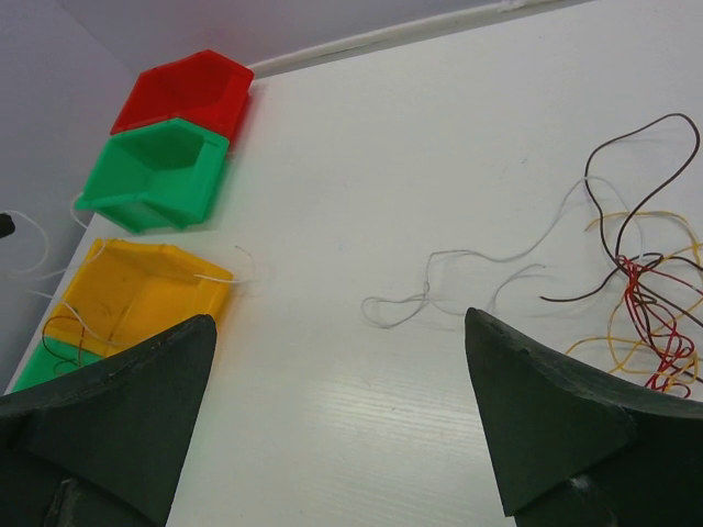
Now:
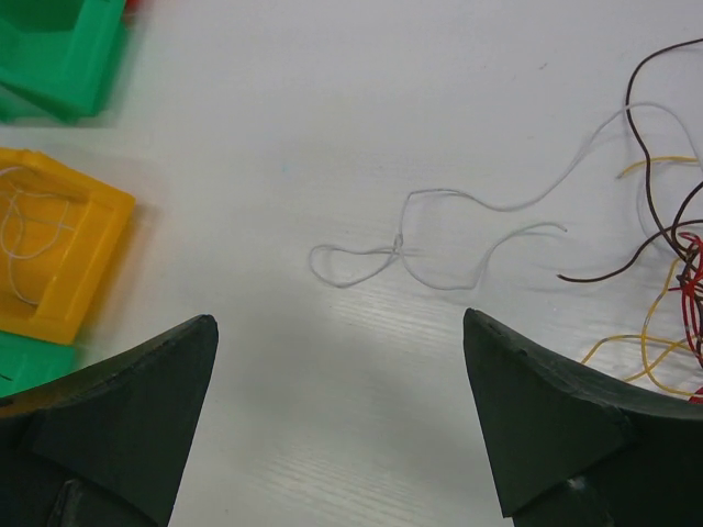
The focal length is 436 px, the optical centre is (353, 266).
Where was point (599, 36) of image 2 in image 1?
[561, 137]
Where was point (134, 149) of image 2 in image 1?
[232, 243]
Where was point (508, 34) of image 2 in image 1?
[497, 142]
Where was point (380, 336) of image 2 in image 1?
[417, 361]
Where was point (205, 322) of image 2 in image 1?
on the gripper
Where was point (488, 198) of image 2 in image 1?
[491, 254]
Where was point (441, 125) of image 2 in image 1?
[454, 207]
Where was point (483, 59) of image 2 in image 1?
[481, 160]
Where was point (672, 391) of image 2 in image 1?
[644, 382]
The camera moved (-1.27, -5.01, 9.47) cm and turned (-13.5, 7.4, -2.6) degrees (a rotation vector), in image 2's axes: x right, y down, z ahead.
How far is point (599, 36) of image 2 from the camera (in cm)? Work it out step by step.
In image 1: (561, 137)
Lens distortion: small
With the camera's turn undone = (561, 137) rotated by (13.5, -7.4, 2.6) degrees = (520, 35)
Disparity in x = 520 - 599 = -79 px
Pixels from centre = 520 - 353 = 167 px
Depth = (focal length · move right - pixels from centre · move ahead) / disparity = (436 · (-1.27) - 167 · 9.47) / (-79) = (-553.72 - 1581.49) / (-79) = -2135.21 / (-79) = 27.0 cm
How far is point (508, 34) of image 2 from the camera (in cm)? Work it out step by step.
In image 1: (497, 142)
Lens distortion: small
With the camera's turn undone = (497, 142) rotated by (13.5, -7.4, 2.6) degrees = (456, 34)
Disparity in x = 456 - 508 = -52 px
Pixels from centre = 456 - 353 = 103 px
Depth = (focal length · move right - pixels from centre · move ahead) / disparity = (436 · (-1.27) - 103 · 9.47) / (-52) = (-553.72 - 975.41) / (-52) = -1529.13 / (-52) = 29.4 cm
